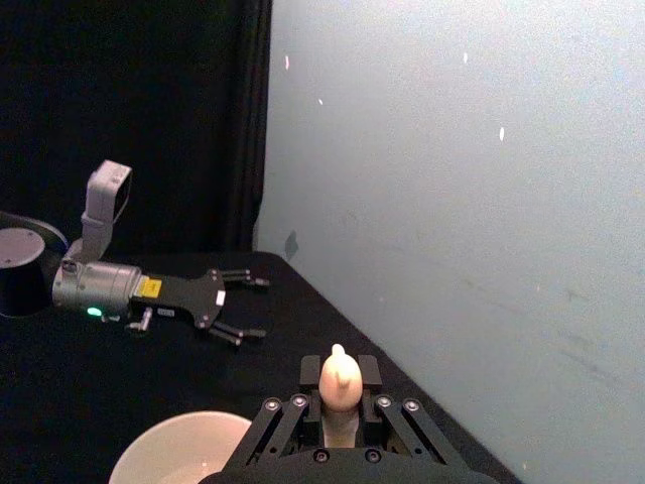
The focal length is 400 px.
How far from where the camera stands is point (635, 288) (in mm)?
343

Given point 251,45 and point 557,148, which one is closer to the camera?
point 557,148

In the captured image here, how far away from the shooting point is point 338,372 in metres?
0.139

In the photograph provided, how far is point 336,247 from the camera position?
30.15 inches

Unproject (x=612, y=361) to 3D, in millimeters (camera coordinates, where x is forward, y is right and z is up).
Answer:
(361, 268, -110)

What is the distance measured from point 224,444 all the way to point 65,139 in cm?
76.5

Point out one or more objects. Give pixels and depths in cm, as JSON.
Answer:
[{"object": "stirring spoon", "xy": [340, 381], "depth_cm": 13.8}, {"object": "cream-white cup", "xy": [182, 448], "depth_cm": 35.9}]

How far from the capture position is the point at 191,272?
0.829m

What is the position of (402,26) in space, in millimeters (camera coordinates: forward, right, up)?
(580, 121, 317)

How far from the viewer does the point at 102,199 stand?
1.101 ft

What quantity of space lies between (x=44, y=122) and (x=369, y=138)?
2.183ft

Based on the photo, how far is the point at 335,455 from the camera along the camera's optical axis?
98 mm

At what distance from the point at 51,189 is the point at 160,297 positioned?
23.95 inches

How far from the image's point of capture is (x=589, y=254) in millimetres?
374

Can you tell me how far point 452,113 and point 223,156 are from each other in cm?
68.0

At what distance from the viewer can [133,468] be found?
1.041 feet

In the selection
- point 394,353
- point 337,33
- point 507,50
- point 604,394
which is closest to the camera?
point 604,394

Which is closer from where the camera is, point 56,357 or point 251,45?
point 56,357
